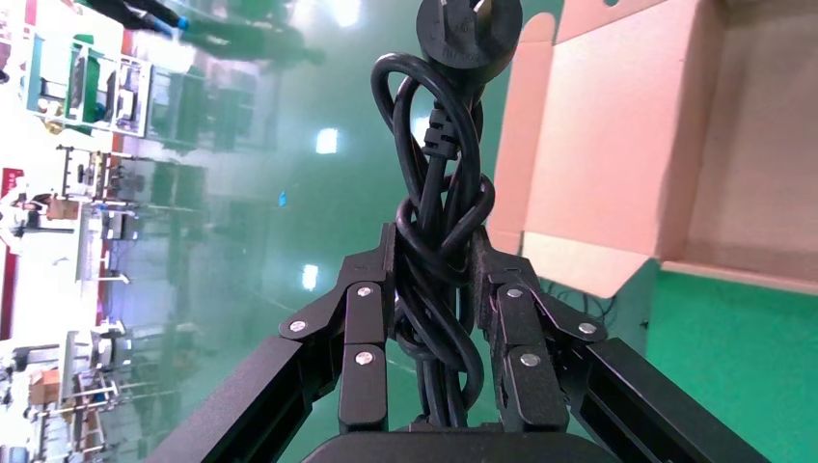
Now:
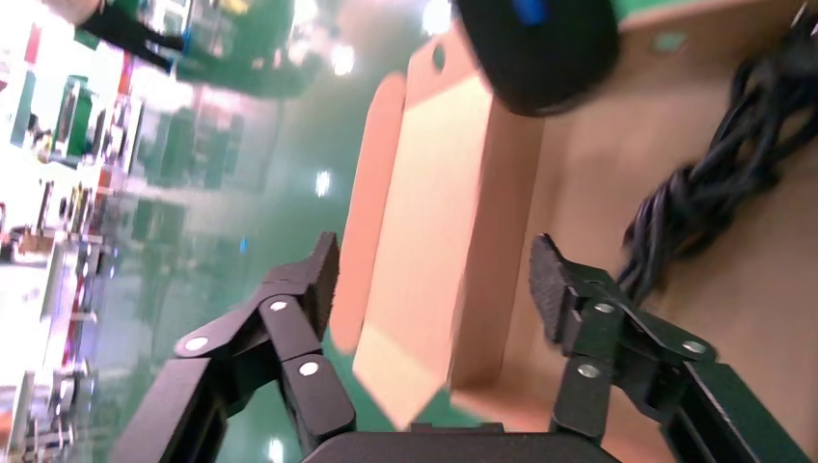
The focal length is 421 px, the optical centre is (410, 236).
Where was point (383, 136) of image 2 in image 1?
[535, 66]
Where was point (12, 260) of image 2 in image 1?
[39, 227]
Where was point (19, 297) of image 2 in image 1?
[50, 262]
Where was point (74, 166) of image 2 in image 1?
[89, 131]
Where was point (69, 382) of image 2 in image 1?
[107, 341]
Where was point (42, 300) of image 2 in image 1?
[75, 264]
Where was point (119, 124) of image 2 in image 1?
[126, 88]
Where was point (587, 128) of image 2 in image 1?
[776, 42]
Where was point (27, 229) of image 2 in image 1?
[53, 195]
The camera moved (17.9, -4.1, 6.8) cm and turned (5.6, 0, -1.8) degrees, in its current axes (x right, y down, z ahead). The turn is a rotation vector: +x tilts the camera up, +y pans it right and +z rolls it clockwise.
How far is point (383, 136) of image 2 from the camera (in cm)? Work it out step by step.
In image 1: (535, 66)
Lens distortion: small
Without the rotation = (535, 66) rotated by (-5.6, 0, 1.8) degrees = (535, 116)
Disparity in x = 535 - 383 = 152 px
Pixels from centre = 535 - 410 = 125 px
Depth = (focal length · move right - pixels from centre · move ahead) / disparity = (421 · 17.9 - 125 · 6.8) / 152 = (7535.9 - 850) / 152 = 6685.9 / 152 = 44.0 cm
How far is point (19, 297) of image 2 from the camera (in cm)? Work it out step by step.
In image 1: (50, 262)
Lens distortion: small
Without the rotation = (50, 262) rotated by (-5.6, 0, 1.8) degrees = (45, 292)
Disparity in x = 45 - 19 = 26 px
Pixels from centre = 45 - 410 = -365 px
Depth = (focal length · move right - pixels from centre · move ahead) / disparity = (421 · 17.9 - (-365) · 6.8) / 26 = (7535.9 - (-2482)) / 26 = 10017.9 / 26 = 385.3 cm
